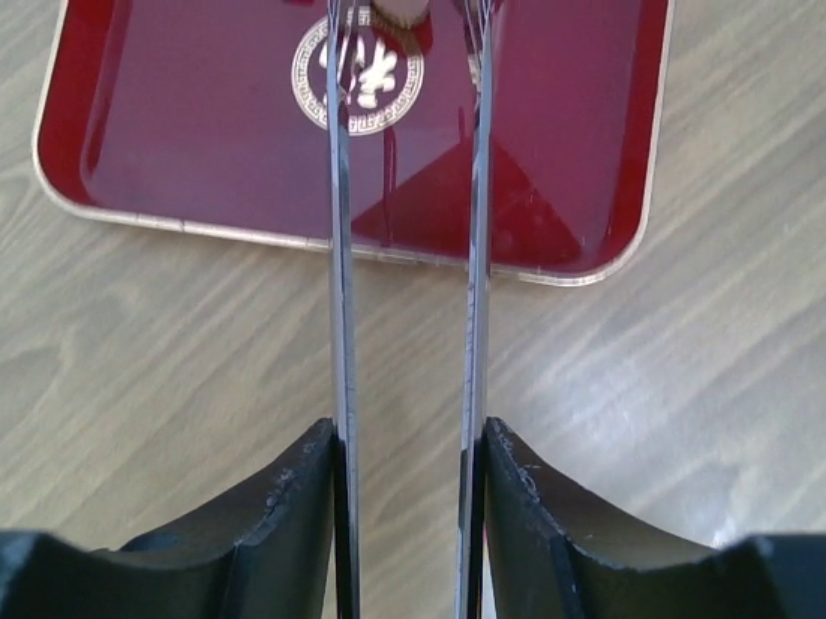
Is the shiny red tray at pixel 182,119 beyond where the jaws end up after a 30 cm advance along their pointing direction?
no

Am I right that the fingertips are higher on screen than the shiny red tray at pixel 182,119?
no

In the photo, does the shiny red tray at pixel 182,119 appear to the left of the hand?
yes

